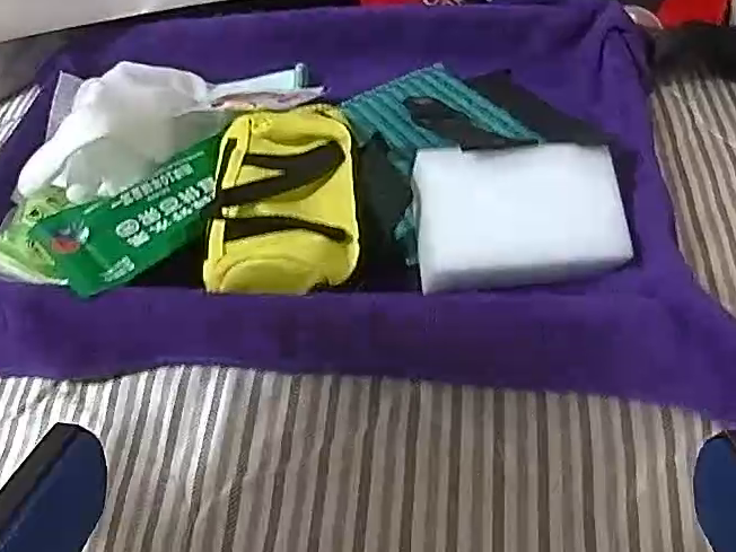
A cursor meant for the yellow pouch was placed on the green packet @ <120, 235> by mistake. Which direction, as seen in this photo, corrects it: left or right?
right
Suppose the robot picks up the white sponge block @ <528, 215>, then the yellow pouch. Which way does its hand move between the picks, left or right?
left
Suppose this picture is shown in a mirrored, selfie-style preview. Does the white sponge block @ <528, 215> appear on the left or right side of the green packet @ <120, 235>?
left
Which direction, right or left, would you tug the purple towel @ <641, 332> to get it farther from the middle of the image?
right
